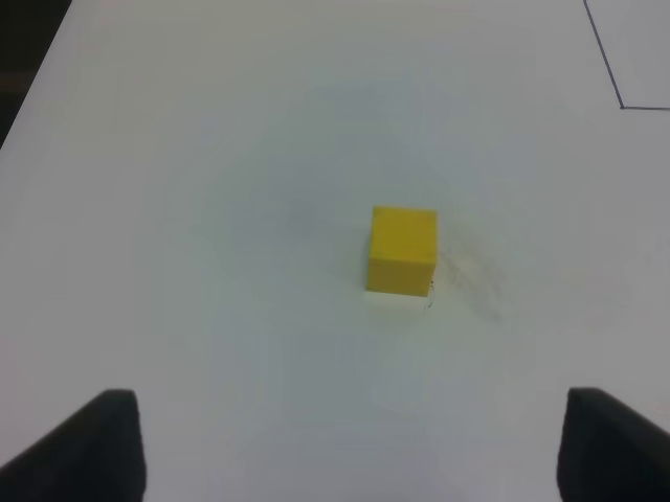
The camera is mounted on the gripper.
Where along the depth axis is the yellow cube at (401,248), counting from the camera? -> The range from the camera to the yellow cube at (401,248) is 14.8 in.
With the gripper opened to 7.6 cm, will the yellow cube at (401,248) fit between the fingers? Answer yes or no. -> yes
